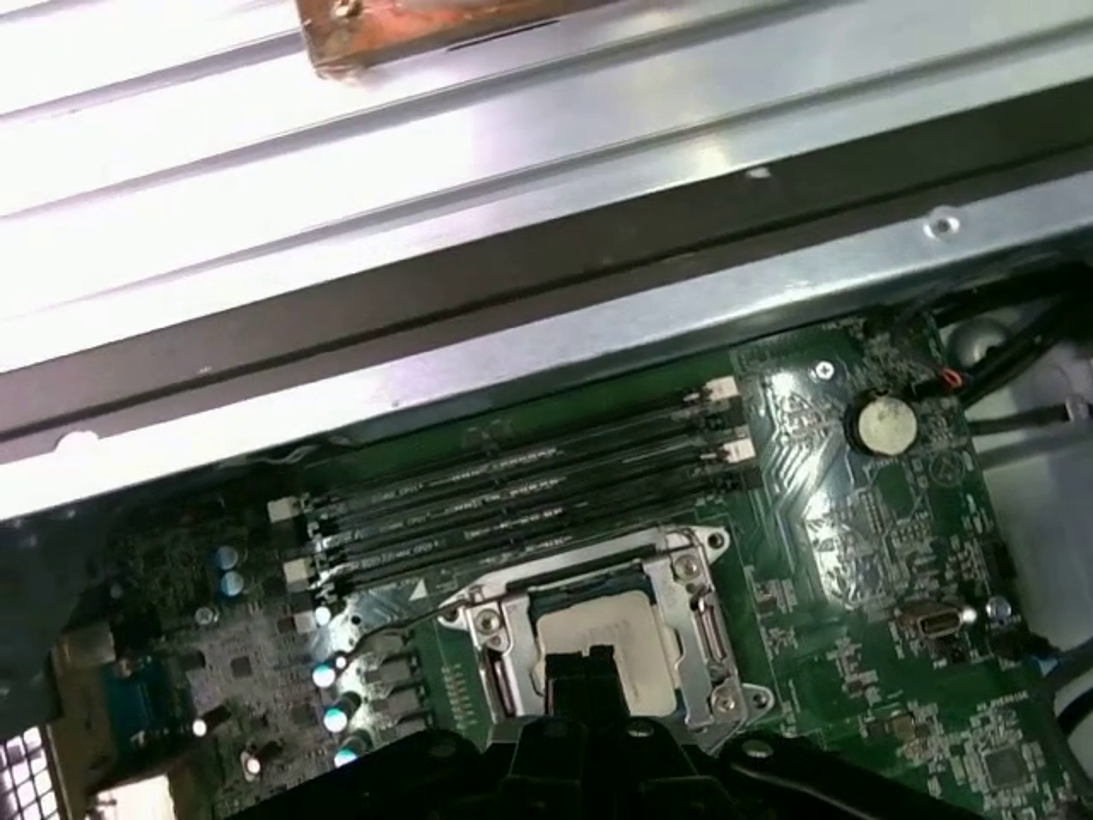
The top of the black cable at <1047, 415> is 0.018 meters above the tabletop.
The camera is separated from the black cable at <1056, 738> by 0.221 meters.
